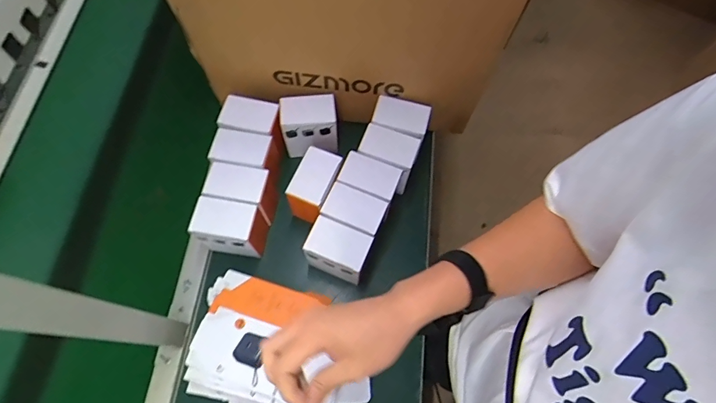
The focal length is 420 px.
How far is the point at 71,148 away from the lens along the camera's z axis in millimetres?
873

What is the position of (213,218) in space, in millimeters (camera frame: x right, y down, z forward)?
(-233, 27, 671)

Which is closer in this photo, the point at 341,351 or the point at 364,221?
the point at 341,351

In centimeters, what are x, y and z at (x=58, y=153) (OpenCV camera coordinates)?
(-62.1, -10.0, 86.1)

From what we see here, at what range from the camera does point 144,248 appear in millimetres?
776

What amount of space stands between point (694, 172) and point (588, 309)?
4.96 inches

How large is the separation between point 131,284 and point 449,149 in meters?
1.22

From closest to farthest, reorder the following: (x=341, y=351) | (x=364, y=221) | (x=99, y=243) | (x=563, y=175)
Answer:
(x=341, y=351)
(x=563, y=175)
(x=364, y=221)
(x=99, y=243)

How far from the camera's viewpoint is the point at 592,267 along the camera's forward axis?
0.43 metres

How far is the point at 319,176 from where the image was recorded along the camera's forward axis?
26.88 inches

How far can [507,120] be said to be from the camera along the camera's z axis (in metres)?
1.45

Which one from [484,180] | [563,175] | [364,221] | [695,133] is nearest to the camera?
[695,133]

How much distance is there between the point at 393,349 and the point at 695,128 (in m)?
0.27

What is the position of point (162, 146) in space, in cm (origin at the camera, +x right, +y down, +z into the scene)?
(-36.0, -10.1, 76.3)

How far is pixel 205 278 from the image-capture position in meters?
0.73

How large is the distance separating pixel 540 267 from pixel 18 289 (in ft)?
1.63

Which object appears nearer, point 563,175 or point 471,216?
point 563,175

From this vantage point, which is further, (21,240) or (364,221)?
(21,240)

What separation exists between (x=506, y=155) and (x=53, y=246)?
1464 millimetres

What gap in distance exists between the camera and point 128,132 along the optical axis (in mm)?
762

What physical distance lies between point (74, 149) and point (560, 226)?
93.3cm

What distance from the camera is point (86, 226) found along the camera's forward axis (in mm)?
757

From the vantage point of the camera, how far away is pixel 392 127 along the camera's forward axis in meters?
0.73
